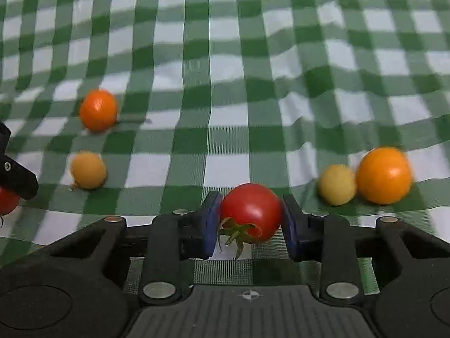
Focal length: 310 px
Relative to where the cloth near [255, 15] is, is the yellow fruit near [336, 184] closer to the lens or farther from it? closer
Destination is the cloth near [255, 15]. Moving the orange near [384, 175] there: closer to the camera or farther from the camera? farther
in the image, relative to the cloth near [255, 15], is the orange near [384, 175] left or right? right
which way does the yellow fruit near [336, 184] move in the image to get to the cloth near [255, 15], up or down? up
